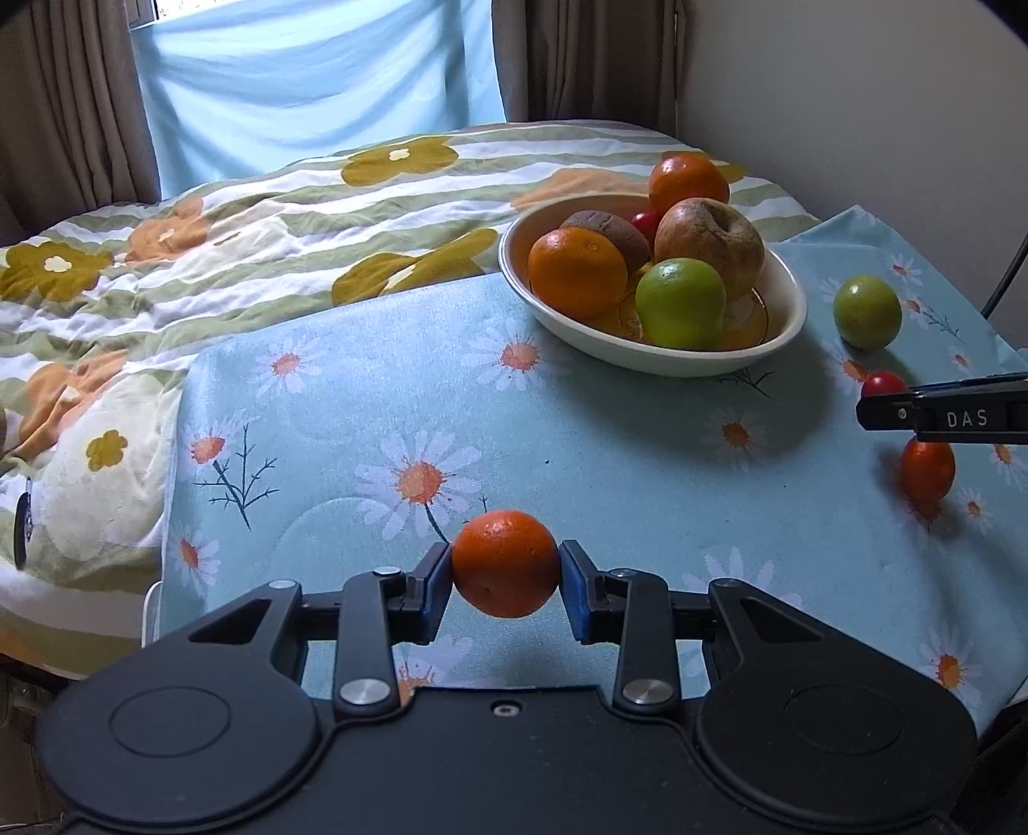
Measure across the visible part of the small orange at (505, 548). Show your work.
Actual size ~ 3.3 cm
Edge pixels: (505, 510), (505, 617)
Size in the image = 617 - 510 = 107 px
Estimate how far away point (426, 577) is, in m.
0.113
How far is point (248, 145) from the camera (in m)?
1.114
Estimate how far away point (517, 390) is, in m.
0.255
